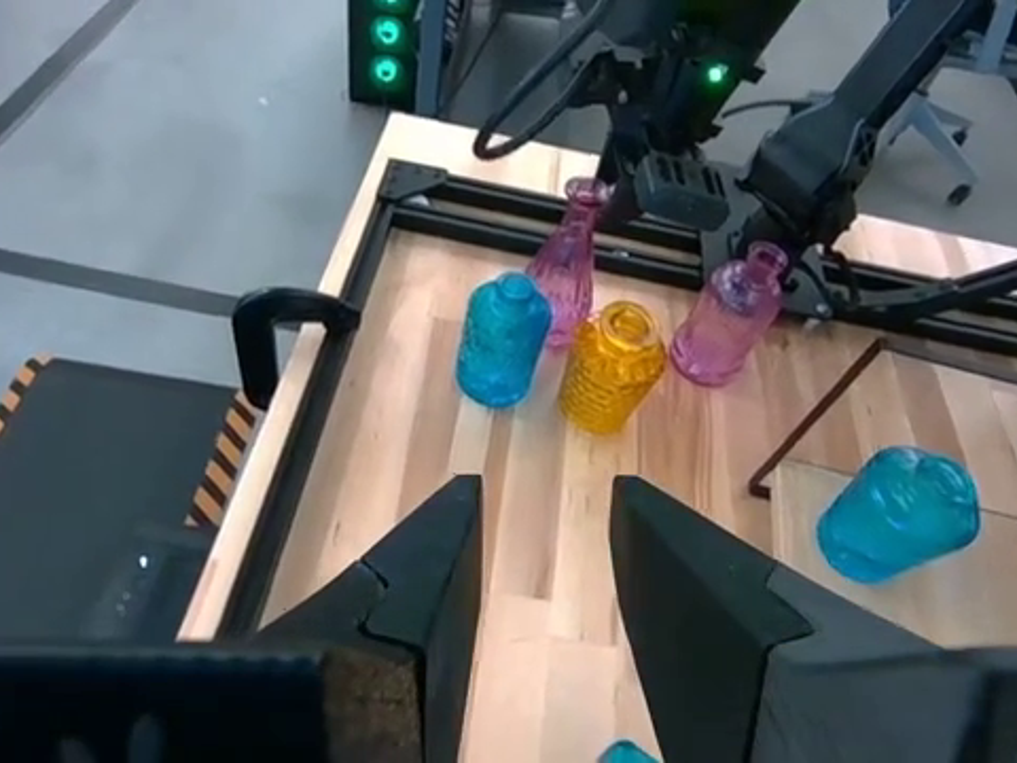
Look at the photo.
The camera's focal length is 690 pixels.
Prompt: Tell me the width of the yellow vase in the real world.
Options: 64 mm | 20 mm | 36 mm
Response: 64 mm

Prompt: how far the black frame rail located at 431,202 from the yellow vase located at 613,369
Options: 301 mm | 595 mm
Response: 301 mm

